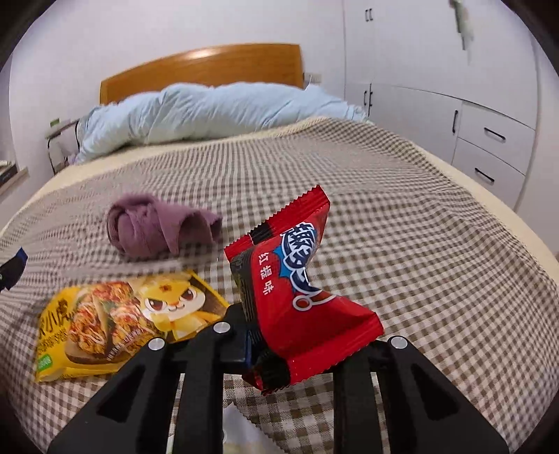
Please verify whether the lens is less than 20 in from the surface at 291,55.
No
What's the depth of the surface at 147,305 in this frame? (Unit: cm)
Approx. 13.1 cm
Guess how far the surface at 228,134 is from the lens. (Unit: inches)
Approx. 24.9 in
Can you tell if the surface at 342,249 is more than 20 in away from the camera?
No
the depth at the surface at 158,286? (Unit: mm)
Approx. 152 mm
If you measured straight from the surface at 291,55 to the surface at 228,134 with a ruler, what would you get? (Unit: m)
Approx. 1.356 m
